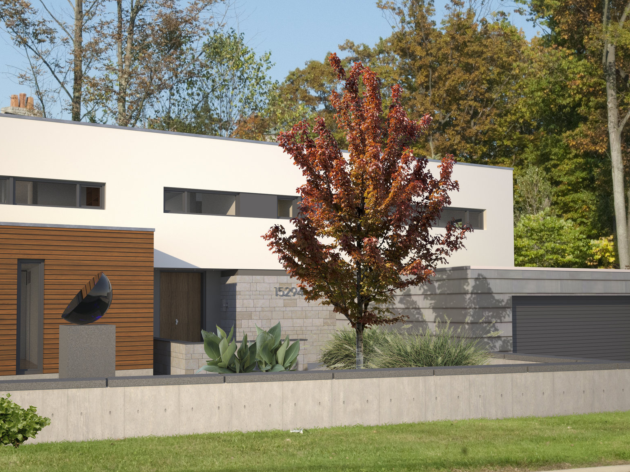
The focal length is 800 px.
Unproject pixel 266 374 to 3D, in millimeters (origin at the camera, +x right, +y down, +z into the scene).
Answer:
(-734, 2100, 12045)

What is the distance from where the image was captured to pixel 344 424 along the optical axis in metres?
12.4

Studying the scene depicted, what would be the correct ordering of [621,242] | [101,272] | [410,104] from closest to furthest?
[101,272] < [621,242] < [410,104]

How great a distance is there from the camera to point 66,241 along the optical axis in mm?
20236

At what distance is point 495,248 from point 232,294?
11.0 meters

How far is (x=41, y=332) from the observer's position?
19.9 meters

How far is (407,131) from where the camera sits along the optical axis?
15127mm

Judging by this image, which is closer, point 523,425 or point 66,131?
point 523,425

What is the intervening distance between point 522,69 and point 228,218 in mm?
24532

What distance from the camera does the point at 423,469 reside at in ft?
30.0

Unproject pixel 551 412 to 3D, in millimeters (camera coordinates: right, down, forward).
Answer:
(4100, 3090, 14315)

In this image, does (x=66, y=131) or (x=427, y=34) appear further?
(x=427, y=34)

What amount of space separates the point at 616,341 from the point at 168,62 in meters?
23.7

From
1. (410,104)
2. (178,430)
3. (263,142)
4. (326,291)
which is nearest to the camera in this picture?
(178,430)

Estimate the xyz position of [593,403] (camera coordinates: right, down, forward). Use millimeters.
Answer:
(4959, 3013, 14803)

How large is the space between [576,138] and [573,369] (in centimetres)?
2645

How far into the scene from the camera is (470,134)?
44.8 meters

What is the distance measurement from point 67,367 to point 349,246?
533cm

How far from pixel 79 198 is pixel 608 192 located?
31.0 m

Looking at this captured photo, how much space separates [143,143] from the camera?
2324 cm

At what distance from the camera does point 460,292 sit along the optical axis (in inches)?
861

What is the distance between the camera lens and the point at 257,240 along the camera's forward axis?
25.3 metres
